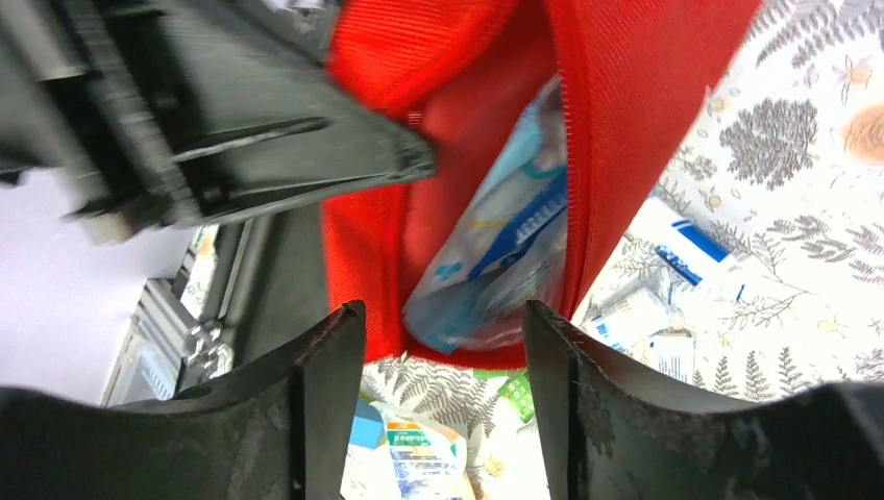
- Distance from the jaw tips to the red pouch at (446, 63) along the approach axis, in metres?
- Approximately 0.017 metres.
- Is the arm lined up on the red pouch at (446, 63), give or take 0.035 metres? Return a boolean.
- False
